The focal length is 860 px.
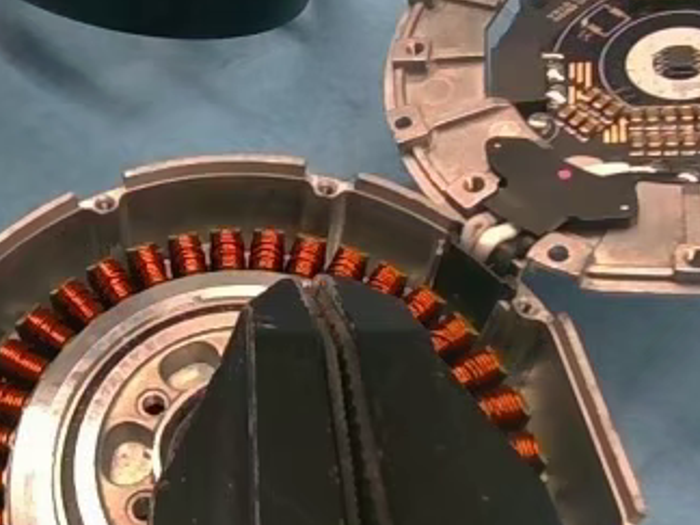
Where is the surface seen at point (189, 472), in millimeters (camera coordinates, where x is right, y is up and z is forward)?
(-13, -17, 70)

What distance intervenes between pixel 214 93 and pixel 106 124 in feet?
0.083

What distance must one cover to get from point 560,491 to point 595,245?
0.035m

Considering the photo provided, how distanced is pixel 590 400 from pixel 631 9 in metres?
0.076

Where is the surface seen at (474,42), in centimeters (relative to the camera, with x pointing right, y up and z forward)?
(2.2, 3.9, 15.6)

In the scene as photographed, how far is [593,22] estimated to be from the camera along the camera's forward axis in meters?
0.158

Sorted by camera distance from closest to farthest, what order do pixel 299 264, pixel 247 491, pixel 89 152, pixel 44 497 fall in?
pixel 247 491 < pixel 44 497 < pixel 299 264 < pixel 89 152

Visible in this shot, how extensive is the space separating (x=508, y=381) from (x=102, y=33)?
126mm

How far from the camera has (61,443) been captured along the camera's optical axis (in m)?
0.111

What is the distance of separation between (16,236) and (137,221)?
2.0cm

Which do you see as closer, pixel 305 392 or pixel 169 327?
pixel 305 392

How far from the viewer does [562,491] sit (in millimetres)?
121

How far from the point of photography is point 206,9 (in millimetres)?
167

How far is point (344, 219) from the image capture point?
0.140 meters

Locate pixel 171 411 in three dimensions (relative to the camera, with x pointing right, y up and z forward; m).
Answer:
(-0.024, -0.020, 0.115)

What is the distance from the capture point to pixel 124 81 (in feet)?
0.619

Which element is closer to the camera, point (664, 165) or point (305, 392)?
point (305, 392)

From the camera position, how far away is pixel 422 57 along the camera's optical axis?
0.502 ft

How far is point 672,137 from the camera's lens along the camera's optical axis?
14.1 cm

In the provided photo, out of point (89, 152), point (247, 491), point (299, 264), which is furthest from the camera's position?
point (89, 152)

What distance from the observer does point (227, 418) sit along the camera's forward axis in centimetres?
7.3

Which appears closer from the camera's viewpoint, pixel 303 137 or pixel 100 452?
pixel 100 452
